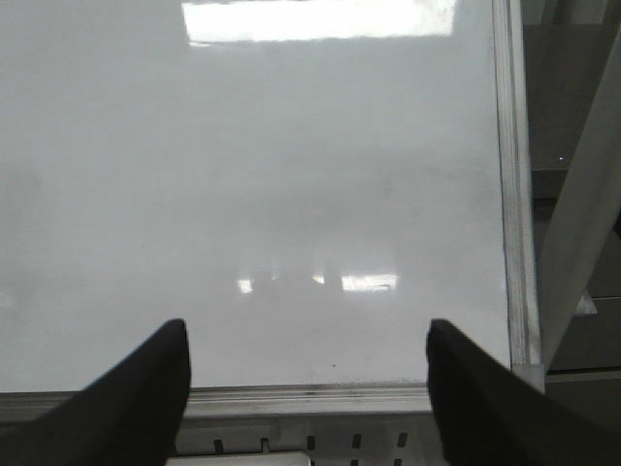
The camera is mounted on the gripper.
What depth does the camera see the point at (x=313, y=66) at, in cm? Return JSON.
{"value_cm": 32.4}
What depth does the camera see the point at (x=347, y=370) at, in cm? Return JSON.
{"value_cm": 31.2}
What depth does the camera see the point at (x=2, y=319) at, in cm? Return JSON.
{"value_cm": 30.7}
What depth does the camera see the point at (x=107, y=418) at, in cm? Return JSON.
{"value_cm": 7.3}
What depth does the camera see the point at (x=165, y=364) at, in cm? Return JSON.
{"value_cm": 9.4}
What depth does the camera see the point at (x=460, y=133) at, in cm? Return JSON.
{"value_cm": 32.3}
